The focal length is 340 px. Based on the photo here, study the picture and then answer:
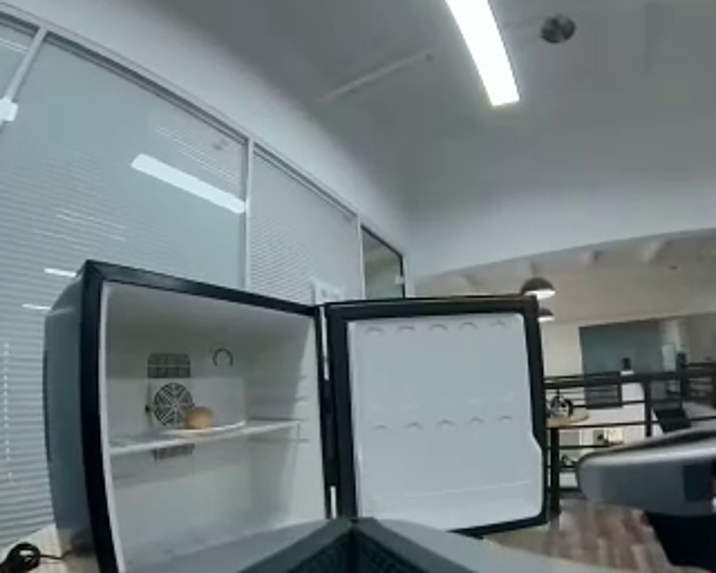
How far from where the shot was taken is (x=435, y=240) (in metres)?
3.365

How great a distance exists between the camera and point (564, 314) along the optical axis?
3.635m

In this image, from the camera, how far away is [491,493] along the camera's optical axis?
0.509 metres

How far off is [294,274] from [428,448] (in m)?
1.436

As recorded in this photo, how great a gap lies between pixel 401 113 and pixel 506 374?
3100 millimetres

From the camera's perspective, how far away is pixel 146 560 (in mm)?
369

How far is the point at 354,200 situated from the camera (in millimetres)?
2641

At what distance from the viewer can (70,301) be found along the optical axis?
351mm

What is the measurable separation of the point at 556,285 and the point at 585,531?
2.808 meters

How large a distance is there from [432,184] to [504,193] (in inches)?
28.54

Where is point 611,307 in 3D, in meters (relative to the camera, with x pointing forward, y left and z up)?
(3.378, -2.863, -0.131)

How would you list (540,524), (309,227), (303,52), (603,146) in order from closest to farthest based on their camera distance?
(540,524) → (309,227) → (303,52) → (603,146)

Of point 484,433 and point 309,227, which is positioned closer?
point 484,433

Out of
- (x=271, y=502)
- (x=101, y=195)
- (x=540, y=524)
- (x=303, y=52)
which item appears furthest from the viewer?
(x=303, y=52)

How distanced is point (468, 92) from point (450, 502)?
331.7cm

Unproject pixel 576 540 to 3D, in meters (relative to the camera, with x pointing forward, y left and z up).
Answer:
(1.475, -1.352, -1.445)

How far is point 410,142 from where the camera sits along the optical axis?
3.478 meters

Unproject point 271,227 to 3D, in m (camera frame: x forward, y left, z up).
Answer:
(1.771, 0.448, 0.320)

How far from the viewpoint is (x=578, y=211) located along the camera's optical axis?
8.978 feet

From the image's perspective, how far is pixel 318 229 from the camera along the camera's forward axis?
2163mm

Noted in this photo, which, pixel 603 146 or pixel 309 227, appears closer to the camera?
pixel 309 227

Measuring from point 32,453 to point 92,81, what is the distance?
4.350 feet

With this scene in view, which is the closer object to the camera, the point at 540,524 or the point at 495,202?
the point at 540,524
